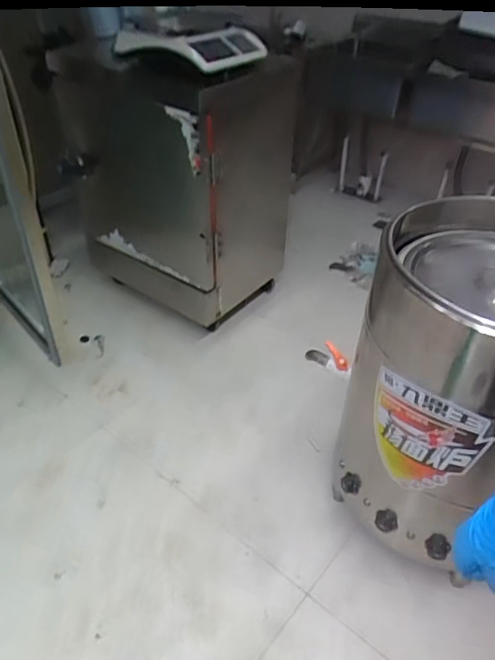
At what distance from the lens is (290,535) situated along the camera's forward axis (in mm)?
1333

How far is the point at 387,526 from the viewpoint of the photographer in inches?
46.17

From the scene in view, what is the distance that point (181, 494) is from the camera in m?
1.413

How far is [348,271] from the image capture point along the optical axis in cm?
236.6

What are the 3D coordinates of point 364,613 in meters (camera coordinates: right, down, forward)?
(0.273, 0.662, 1.204)

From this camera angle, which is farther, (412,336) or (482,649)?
(482,649)

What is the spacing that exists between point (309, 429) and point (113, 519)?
61.6cm

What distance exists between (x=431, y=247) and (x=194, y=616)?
0.999 m

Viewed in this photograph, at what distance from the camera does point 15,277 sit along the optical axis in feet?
6.311

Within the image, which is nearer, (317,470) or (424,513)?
(424,513)

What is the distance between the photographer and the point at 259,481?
4.725ft

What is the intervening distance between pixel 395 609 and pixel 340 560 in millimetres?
161

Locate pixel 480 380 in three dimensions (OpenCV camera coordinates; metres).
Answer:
(0.413, 0.090, 0.913)

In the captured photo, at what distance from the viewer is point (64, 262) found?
2.291m

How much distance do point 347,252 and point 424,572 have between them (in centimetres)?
152.3

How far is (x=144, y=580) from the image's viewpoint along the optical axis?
124.7cm

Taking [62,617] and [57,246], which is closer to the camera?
[62,617]

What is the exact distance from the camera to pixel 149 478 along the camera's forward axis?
1439 mm

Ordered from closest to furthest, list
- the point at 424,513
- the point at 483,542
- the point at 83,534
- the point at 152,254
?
the point at 483,542 < the point at 424,513 < the point at 83,534 < the point at 152,254

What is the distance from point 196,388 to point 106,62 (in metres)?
1.070

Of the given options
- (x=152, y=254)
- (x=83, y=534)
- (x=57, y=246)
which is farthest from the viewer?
(x=57, y=246)

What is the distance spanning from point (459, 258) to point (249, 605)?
3.064 ft

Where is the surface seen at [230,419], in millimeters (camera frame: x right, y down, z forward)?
(-57, 295, 1705)
